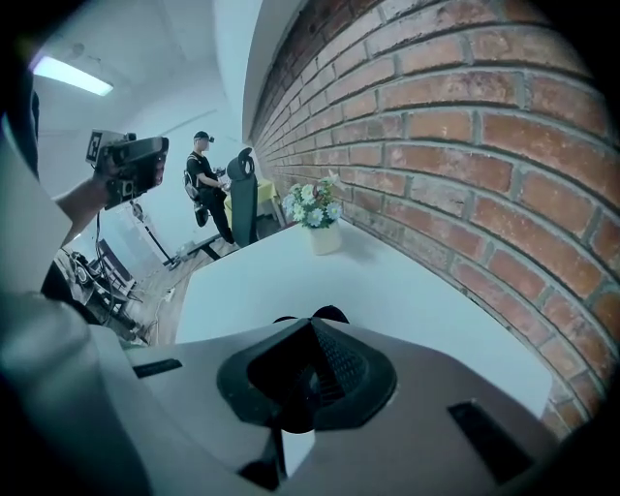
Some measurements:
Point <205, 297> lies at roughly 34.2 cm from the camera.
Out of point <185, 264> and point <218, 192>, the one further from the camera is point <185, 264>.
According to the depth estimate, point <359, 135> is 29.1 cm from the camera.
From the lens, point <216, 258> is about 105.7 cm away.
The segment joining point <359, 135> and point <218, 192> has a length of 195.7 cm.
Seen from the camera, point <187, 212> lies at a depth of 197.2 cm.
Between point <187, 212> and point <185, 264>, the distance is 88.5 cm.
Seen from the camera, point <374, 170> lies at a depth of 30.9 cm.
